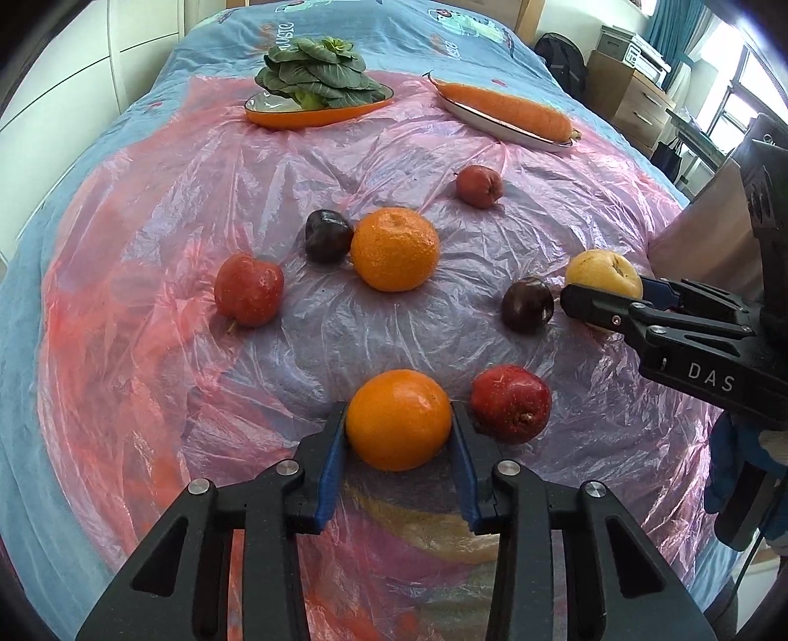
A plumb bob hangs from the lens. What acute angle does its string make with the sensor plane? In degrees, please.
Around 61 deg.

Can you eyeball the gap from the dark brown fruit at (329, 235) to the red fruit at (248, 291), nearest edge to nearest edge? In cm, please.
Around 2.4 cm.

